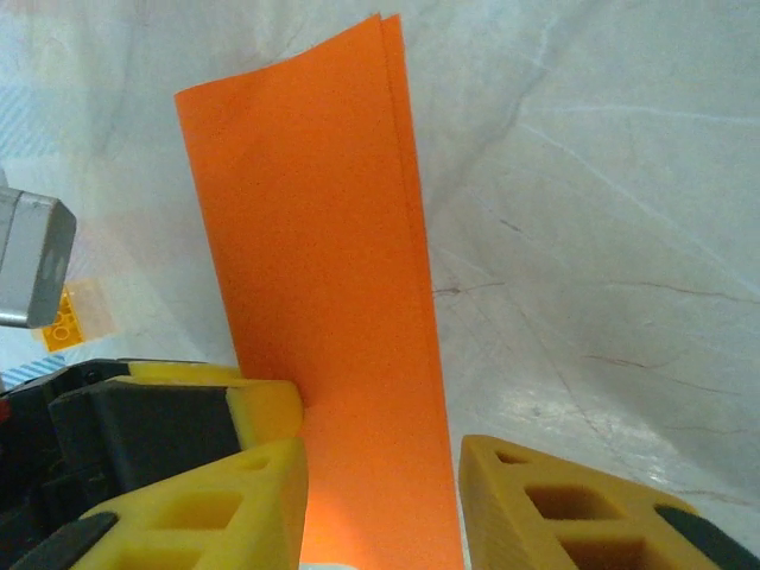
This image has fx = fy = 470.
The lateral offset of the orange sheet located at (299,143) from the gripper fingertips is 2.5 centimetres to the left.
Along the camera's viewing axis, the orange sheet is 14.6 centimetres out.
In the camera picture, the jaws need to travel toward the orange sheet by going up.
